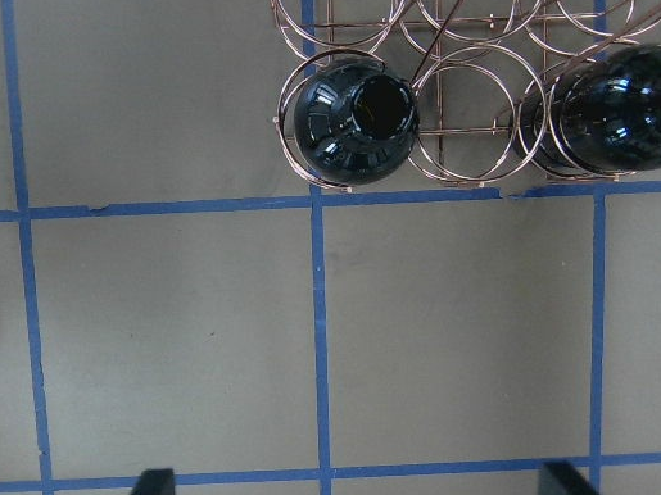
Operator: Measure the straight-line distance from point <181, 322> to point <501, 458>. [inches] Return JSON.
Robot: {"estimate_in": 12}
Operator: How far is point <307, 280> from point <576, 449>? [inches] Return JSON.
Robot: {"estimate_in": 11}
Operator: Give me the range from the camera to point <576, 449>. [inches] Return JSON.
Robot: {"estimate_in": 21}
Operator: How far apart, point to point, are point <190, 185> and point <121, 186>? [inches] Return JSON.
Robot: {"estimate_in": 2}
